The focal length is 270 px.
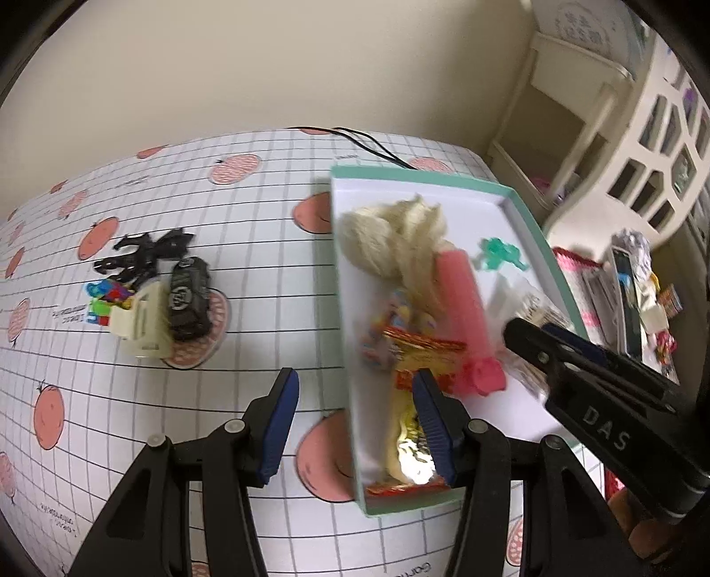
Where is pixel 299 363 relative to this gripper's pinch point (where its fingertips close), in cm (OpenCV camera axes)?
(-3.7, 0.5, 5.2)

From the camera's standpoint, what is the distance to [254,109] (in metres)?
0.36

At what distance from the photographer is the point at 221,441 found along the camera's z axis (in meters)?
0.07

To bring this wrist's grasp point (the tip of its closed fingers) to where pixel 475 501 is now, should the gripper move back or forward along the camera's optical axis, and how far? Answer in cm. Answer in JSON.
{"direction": "back", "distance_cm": 8.3}

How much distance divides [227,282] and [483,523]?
22.2 centimetres

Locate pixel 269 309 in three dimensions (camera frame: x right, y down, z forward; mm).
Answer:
(-64, 3, 199)

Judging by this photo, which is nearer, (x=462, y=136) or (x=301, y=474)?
(x=301, y=474)

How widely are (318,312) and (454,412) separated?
0.452ft

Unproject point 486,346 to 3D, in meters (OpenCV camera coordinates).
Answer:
(0.089, 0.027, 0.167)

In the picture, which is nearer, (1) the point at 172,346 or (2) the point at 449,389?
(2) the point at 449,389

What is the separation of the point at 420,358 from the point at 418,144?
1.172 ft

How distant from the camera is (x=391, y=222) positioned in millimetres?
207

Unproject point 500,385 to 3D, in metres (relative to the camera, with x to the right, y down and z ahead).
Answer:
(0.097, 0.053, 0.156)

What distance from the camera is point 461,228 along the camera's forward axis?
0.871ft

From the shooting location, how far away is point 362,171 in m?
0.26

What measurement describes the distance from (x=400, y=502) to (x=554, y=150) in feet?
2.29

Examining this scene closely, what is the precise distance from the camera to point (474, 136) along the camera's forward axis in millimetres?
433

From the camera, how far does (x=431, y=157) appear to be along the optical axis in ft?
1.15

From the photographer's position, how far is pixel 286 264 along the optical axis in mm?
222

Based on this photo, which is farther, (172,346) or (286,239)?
(286,239)

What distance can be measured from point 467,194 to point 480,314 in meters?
0.18

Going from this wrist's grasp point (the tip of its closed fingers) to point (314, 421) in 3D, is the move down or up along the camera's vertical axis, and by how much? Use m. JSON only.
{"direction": "down", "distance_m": 0.040}

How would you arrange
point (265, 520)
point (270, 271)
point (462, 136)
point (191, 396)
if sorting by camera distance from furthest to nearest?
point (462, 136) → point (270, 271) → point (191, 396) → point (265, 520)

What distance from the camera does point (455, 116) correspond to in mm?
397

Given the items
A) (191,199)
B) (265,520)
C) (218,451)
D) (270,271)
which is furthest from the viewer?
(191,199)

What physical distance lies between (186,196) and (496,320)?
0.34 meters

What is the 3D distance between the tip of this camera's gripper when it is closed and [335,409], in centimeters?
5.3
